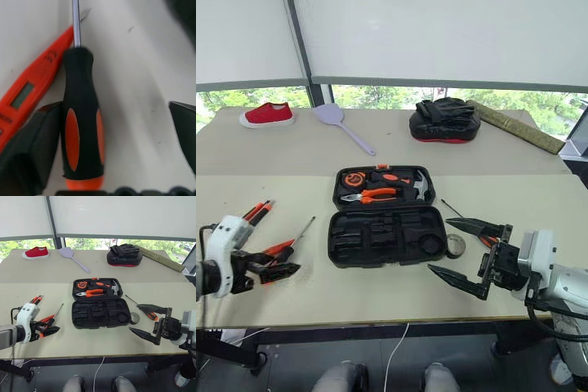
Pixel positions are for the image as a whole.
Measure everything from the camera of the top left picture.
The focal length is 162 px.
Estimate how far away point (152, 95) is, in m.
0.116
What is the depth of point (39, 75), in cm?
9.8
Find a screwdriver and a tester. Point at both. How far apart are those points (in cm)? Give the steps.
Screwdriver: at (80, 122), depth ≈ 8.8 cm
Tester: at (18, 98), depth ≈ 9.3 cm
Offset in the image plane ≈ 3.9 cm
Depth offset = 9.3 - 8.8 = 0.5 cm
Distance = √(offset in the image plane² + depth offset²) = √(3.9² + 0.5²) = 3.9 cm
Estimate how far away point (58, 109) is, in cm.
8.9
